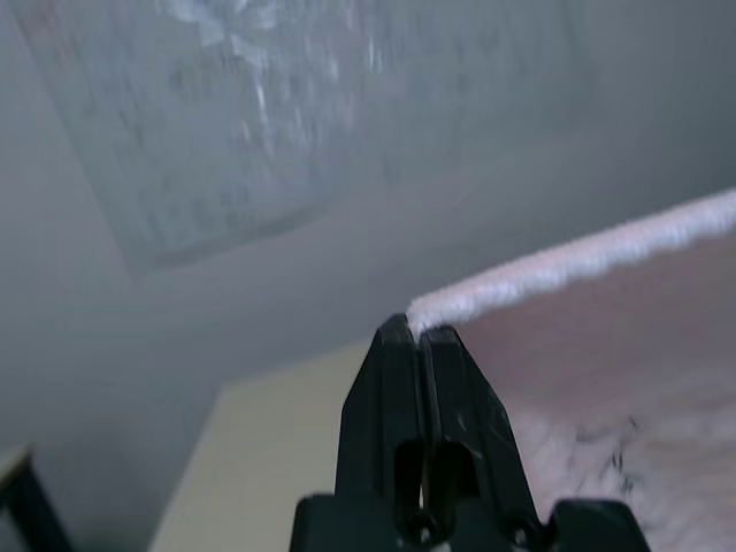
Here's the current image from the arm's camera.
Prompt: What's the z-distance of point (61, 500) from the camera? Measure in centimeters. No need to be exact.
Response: Maybe 125 centimeters.

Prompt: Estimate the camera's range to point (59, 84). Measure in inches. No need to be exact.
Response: Estimated at 39 inches.

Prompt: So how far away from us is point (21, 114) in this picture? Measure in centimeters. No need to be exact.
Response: Depth: 100 centimeters.

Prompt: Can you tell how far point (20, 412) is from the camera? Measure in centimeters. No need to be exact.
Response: It's about 117 centimeters away.

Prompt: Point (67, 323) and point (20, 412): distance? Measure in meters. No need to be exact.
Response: I get 0.28 meters.

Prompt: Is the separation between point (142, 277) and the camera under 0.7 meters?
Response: No

